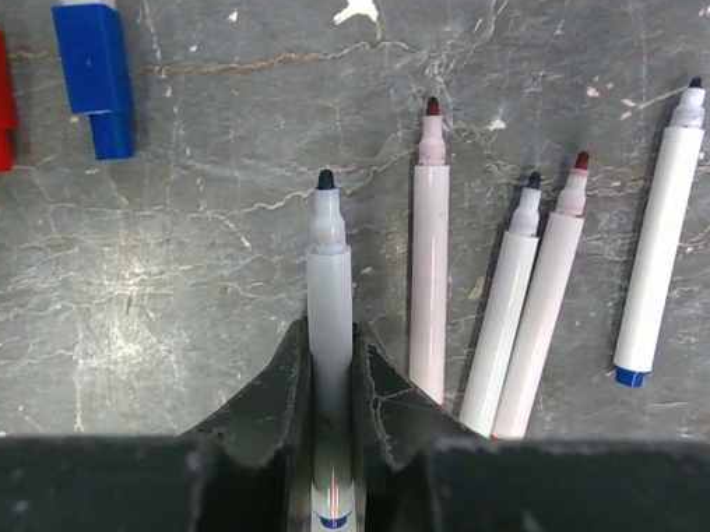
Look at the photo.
Which is closer to where the photo was taken from, the blue pen cap at (87, 28) or the white barrel at (519, 249)?
(1) the white barrel (2) the blue pen cap
=> 2
How long do you think the blue pen cap at (87, 28) is?
(1) 2 centimetres (2) 7 centimetres (3) 3 centimetres (4) 13 centimetres
=> 3
Determine the distance from the blue pen cap at (87, 28) to the white barrel at (519, 249).
(1) 7 centimetres (2) 12 centimetres
=> 2
